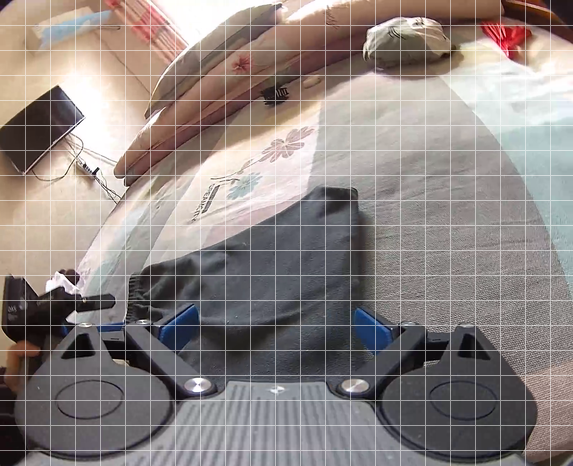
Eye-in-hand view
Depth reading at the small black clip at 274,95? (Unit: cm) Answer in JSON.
{"result_cm": 66.0}
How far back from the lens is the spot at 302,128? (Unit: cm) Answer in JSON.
{"result_cm": 46.6}
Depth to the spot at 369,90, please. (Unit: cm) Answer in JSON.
{"result_cm": 42.0}
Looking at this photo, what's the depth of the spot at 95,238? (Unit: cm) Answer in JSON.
{"result_cm": 108.7}
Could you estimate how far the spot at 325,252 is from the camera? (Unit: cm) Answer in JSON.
{"result_cm": 21.8}
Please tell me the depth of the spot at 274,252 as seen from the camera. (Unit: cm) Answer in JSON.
{"result_cm": 25.7}
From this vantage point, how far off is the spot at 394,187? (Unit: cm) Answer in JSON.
{"result_cm": 24.9}
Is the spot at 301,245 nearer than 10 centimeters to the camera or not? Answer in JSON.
{"result": false}
